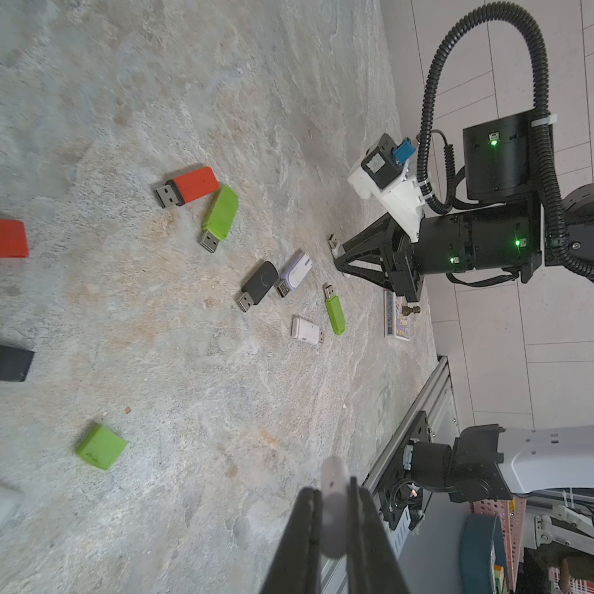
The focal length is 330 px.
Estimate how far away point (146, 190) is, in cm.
21.5
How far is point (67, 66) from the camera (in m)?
0.182
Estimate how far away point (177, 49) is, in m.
0.242
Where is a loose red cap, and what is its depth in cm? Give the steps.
Position in the image: (0, 237)
Edge pixels: (0, 218), (0, 258)
Span in the image = 258 - 218 = 40 px
True span ~ 1.7 cm
Depth = focal length * true span / span in the image = 330 * 1.7 / 40 = 14.0 cm
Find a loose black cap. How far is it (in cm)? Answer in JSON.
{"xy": [4, 361], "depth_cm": 14.7}
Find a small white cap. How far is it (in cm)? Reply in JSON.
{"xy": [334, 509], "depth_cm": 8.3}
